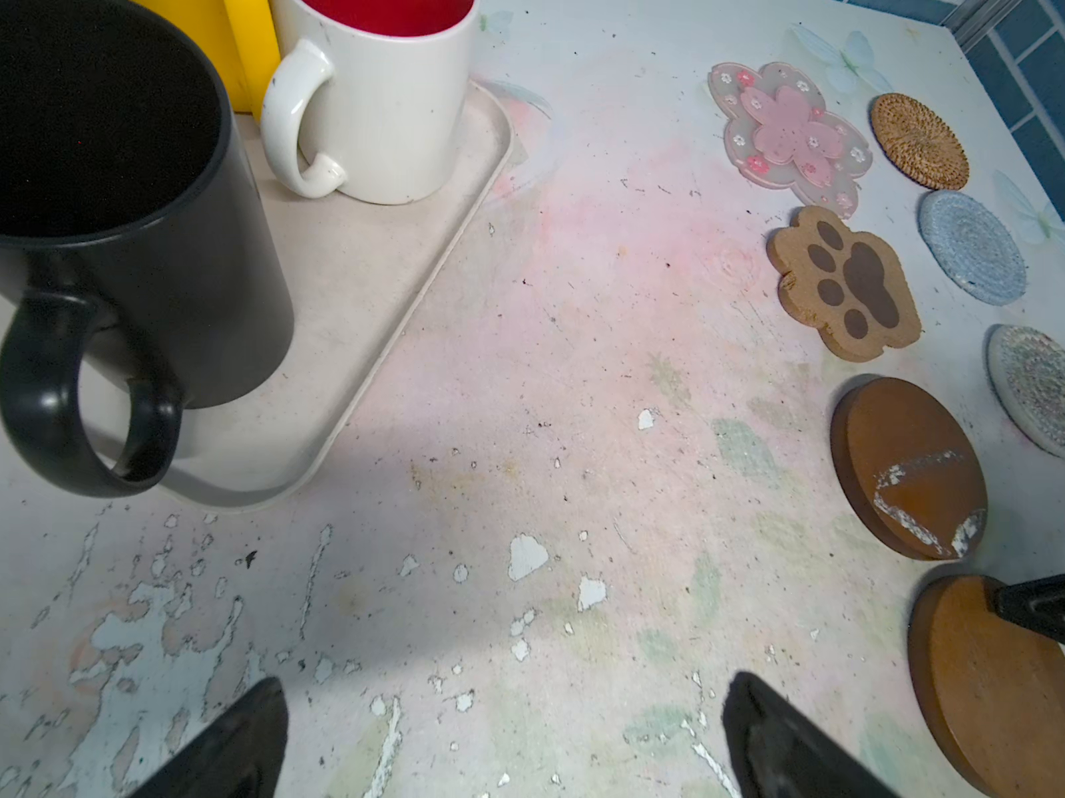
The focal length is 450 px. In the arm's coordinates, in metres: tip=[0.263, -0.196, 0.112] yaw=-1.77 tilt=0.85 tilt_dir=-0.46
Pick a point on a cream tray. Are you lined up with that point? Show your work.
Cream tray: at (366, 289)
Going straight down, the gripper lands at: (436, 639)
Offset right in the picture ≈ -0.044 m
Offset up in the picture ≈ 0.152 m
Picture right, in the arm's axes = (cos(yaw), sin(yaw)) = (cos(-1.77), sin(-1.77)) = (-0.198, -0.980)
Picture up, in the arm's axes = (-sin(yaw), cos(yaw)) = (0.980, -0.198)
Move = offset right * picture right + offset up * picture up = -0.044 * (-0.198, -0.980) + 0.152 * (0.980, -0.198) = (0.158, 0.013) m
Target = tip + move = (0.263, -0.196) + (0.158, 0.013) = (0.421, -0.183) m
Length of the move = sqrt(0.158^2 + 0.013^2) = 0.159 m
Lined up (within 0.02 m)? 0.159 >= 0.02, so no
